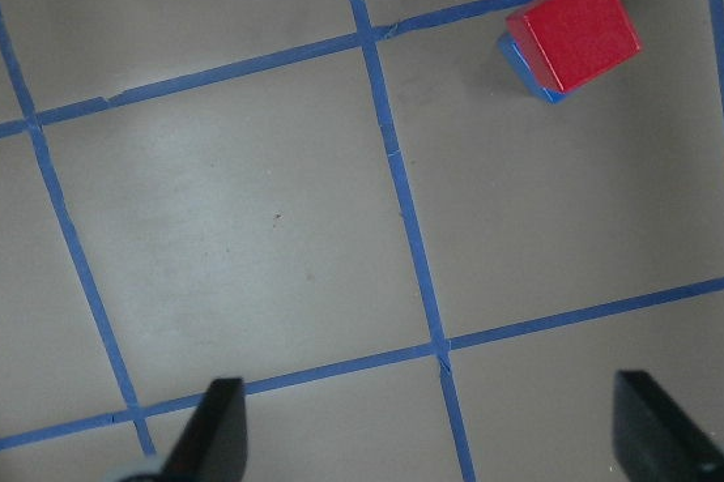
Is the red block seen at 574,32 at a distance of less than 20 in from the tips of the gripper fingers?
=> Yep.
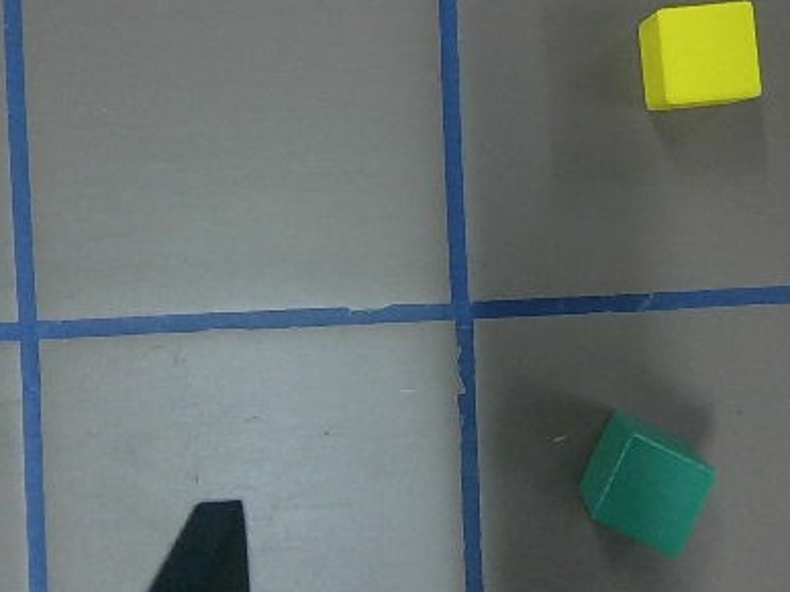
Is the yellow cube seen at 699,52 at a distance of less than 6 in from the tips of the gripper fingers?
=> Nope.
